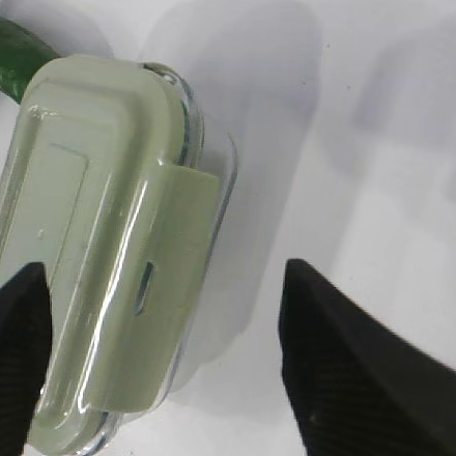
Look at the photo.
Q: Approach-axis distance from fingertips to the lunch box near (108, 250), please. I need it in centimeters. Answer in a sentence.
A: It's 4.8 centimeters.
Q: From the jaws, how far left or right is the lunch box near (108, 250), in centimeters? Answer in a sentence.
A: That's 1.7 centimeters to the left.
